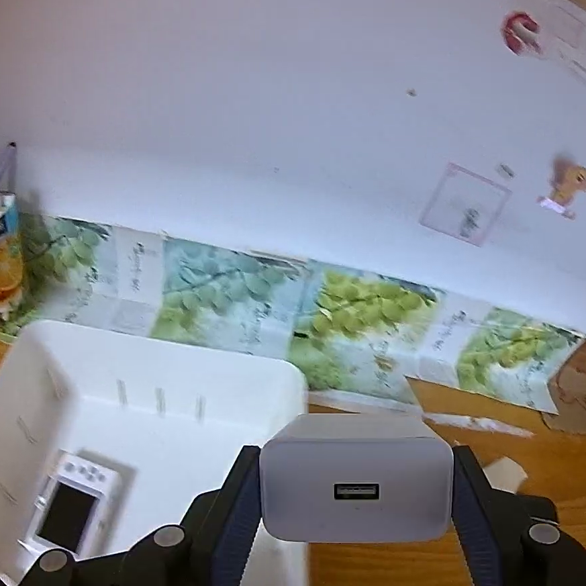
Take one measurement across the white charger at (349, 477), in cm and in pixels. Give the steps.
Actual size: about 5.0 cm
Opposite edges: (260, 477), (452, 477)
Size in the image = 452 - 260 = 192 px
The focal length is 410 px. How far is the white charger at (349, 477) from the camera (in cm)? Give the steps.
Depth = focal length * actual size / size in the image = 410 * 5.0 / 192 = 10.7 cm
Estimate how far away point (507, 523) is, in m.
0.078
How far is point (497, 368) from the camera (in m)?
0.530
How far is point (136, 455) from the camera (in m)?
0.309
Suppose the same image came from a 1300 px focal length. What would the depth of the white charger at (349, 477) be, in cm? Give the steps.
Depth = focal length * actual size / size in the image = 1300 * 5.0 / 192 = 33.9 cm
